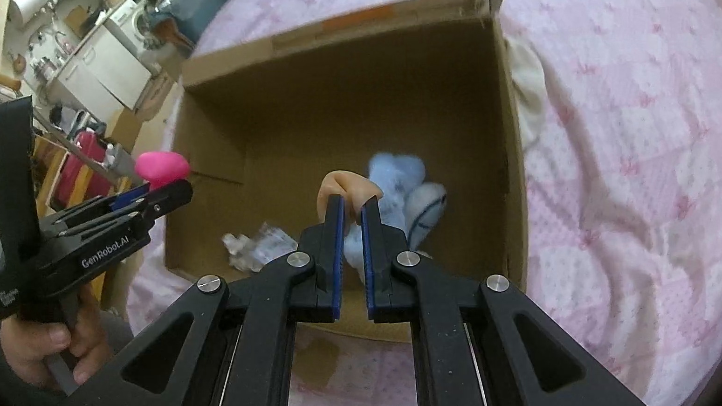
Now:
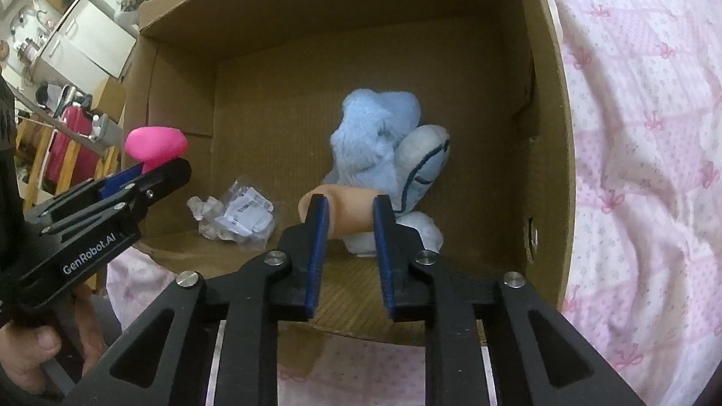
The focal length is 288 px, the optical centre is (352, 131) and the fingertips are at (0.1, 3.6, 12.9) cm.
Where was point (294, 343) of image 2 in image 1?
[312, 361]
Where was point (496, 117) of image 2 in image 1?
[485, 175]
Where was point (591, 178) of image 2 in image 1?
[570, 220]
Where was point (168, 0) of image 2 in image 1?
[207, 61]
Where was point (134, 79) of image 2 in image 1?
[176, 127]
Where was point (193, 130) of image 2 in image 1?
[227, 177]
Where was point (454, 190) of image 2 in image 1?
[449, 235]
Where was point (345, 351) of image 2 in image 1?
[357, 365]
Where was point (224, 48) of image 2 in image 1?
[256, 108]
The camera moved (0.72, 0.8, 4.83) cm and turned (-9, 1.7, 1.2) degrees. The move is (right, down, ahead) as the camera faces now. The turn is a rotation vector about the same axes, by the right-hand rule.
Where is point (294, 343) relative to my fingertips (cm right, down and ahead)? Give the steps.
Match in image 1: (312, 361)
Lens distortion: too large to triangulate
Depth ≈ 17.3 cm
Right of the camera ≈ -4.5 cm
Down from the camera ≈ 16.2 cm
From the fingertips = (right, down, depth) - fingertips = (-4.5, 16.2, 17.3) - (0.1, 3.6, 12.9) = (-4.6, 12.6, 4.4) cm
Would closing now pinch that exact spot? no
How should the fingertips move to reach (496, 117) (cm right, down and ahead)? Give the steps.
Match in image 1: (485, 175)
Lens distortion: small
Without the rotation = (485, 175) rotated by (9, -1.7, -1.2) degrees = (474, 127)
Shift in x = 474 - 496 = -22 px
Pixels from centre = 474 - 352 = 122 px
Depth = (focal length * move right - pixels from centre * move ahead) / shift = (288 * 0.72 - 122 * 4.83) / (-22) = (207.36 - 589.26) / (-22) = -381.9 / (-22) = 17.4 cm
Right of the camera ≈ 9.6 cm
Down from the camera ≈ -1.0 cm
From the fingertips = (right, down, depth) - fingertips = (9.6, -1.0, 17.4) - (0.1, 3.6, 12.9) = (9.5, -4.6, 4.5) cm
Would closing now pinch that exact spot? no
